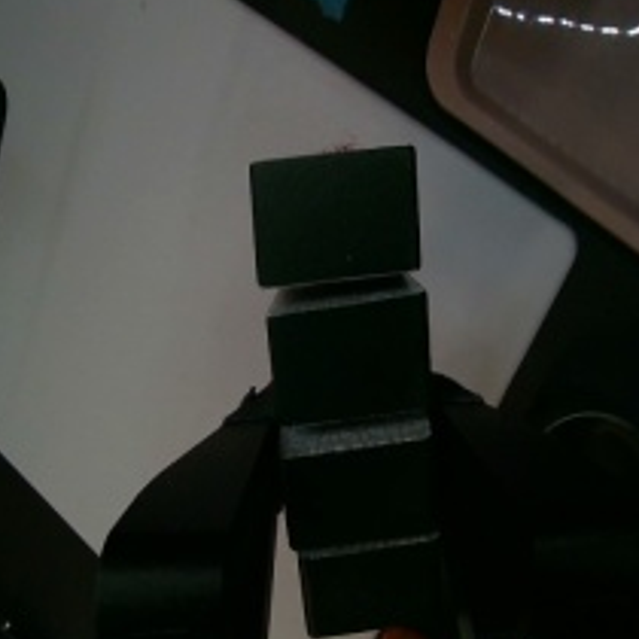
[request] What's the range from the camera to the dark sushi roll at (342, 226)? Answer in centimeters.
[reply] Approximately 10.2 centimeters.
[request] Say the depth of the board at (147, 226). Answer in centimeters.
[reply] Approximately 28.4 centimeters.
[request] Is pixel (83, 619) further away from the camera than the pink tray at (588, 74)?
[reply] Yes.
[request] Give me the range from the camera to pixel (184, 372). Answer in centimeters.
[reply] Approximately 28.4 centimeters.
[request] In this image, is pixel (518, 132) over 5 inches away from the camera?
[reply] Yes.
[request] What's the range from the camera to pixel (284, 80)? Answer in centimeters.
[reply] Approximately 24.4 centimeters.
